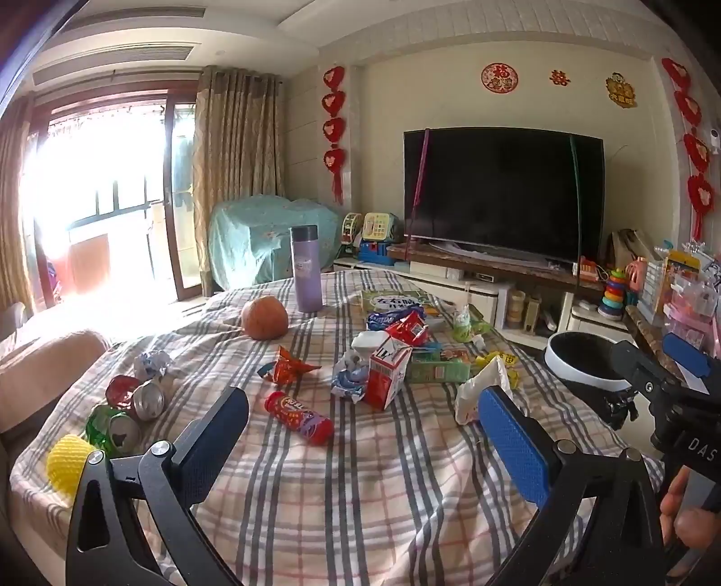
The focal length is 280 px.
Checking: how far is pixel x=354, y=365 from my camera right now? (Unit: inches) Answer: 14.5 in
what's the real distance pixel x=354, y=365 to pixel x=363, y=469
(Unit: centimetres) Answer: 14.3 cm
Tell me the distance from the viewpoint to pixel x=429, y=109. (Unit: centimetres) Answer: 154.9 cm
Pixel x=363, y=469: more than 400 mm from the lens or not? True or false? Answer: false
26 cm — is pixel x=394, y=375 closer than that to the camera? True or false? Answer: false
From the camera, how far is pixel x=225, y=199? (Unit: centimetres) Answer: 214.5 cm
